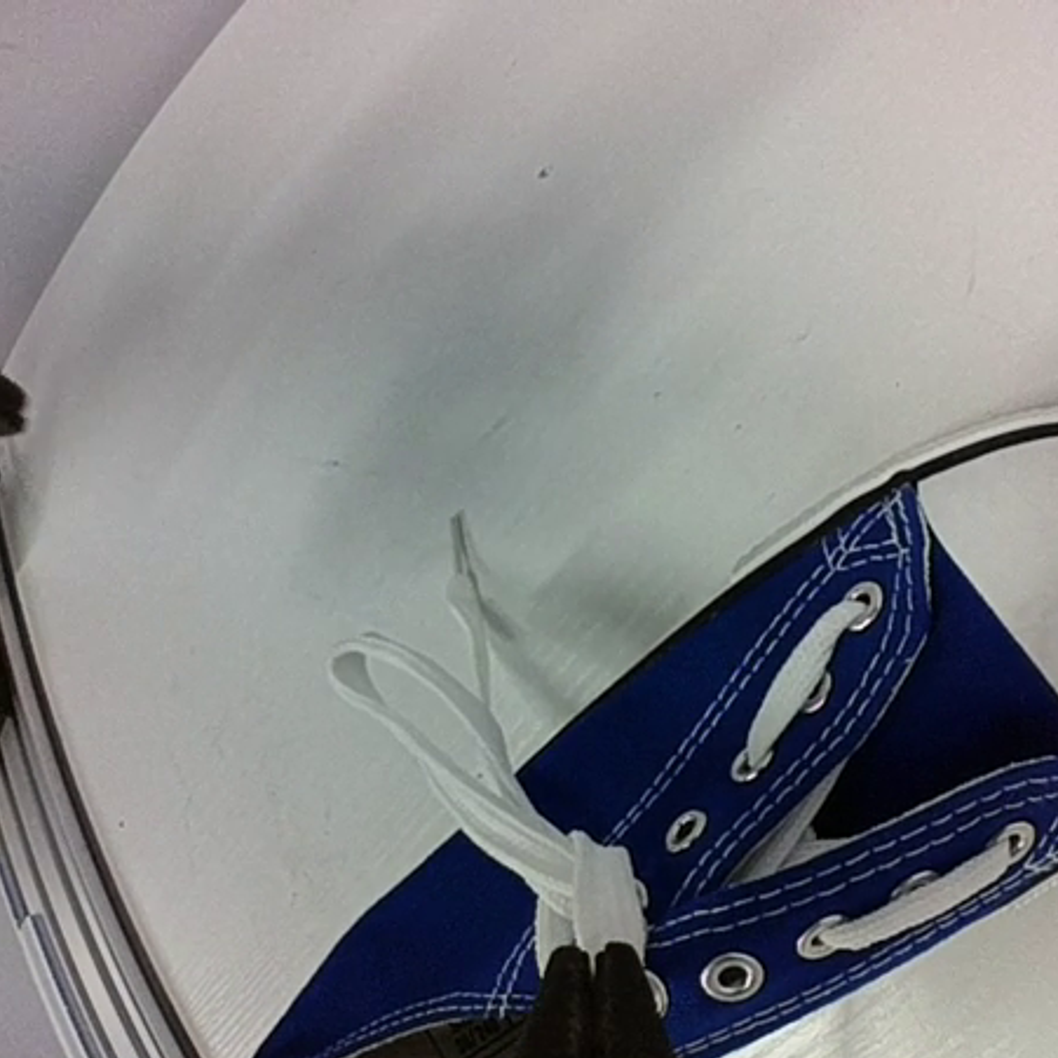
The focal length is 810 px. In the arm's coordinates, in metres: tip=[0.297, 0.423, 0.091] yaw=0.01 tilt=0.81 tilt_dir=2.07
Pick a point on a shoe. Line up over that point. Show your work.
Shoe: at (951, 686)
Going straight down, the gripper lands at: (694, 924)
Error right in the image ≈ 0.040 m
Error up in the image ≈ 0.038 m
Image right, in the arm's axes = (cos(yaw), sin(yaw)) = (cos(0.01), sin(0.01)) = (1.000, 0.010)
Image up, in the arm's axes = (-sin(yaw), cos(yaw)) = (-0.010, 1.000)
Move = error right * image right + error up * image up = 0.040 * (1.000, 0.010) + 0.038 * (-0.010, 1.000) = (0.040, 0.038) m
Goal = tip + move = (0.297, 0.423) + (0.040, 0.038) = (0.337, 0.461) m
Distance to move = sqrt(0.040^2 + 0.038^2) = 0.055 m
Lined up to begin with (within 0.02 m)? 0.055 >= 0.02, so no
